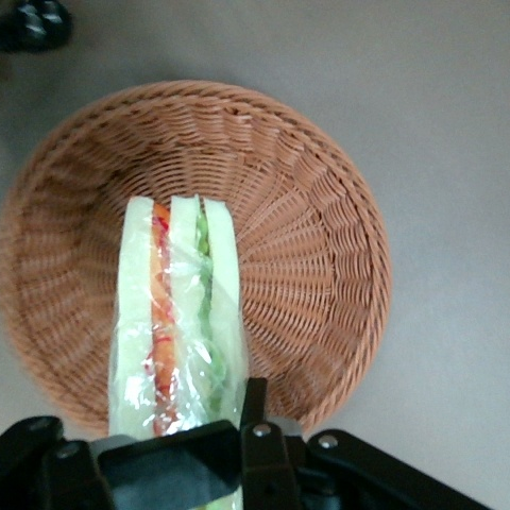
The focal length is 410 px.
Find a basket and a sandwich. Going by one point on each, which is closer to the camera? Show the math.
Basket: at (308, 266), depth ≈ 34.7 cm
Sandwich: at (179, 319), depth ≈ 15.6 cm
Depths: 15.6 < 34.7
Closer: sandwich
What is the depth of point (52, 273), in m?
0.327
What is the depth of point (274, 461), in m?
0.097
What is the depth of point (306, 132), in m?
0.295
